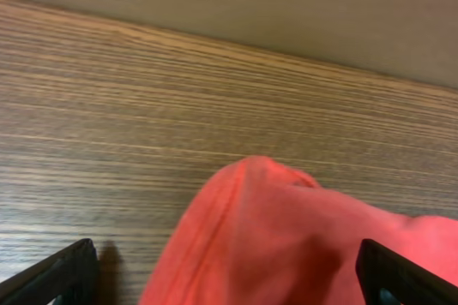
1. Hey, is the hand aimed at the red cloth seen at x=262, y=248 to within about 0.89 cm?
no
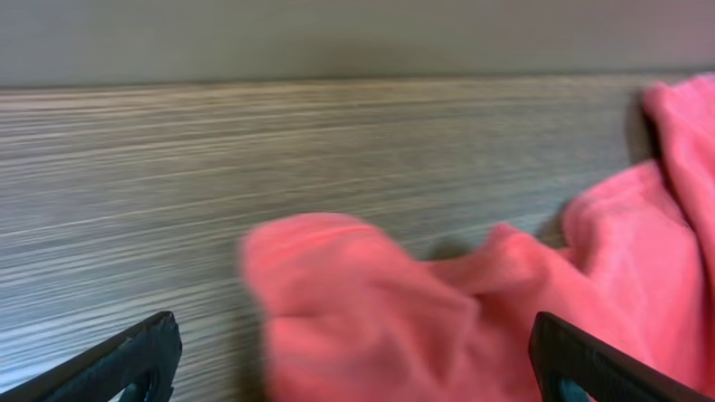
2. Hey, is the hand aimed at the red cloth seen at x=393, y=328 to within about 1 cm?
no
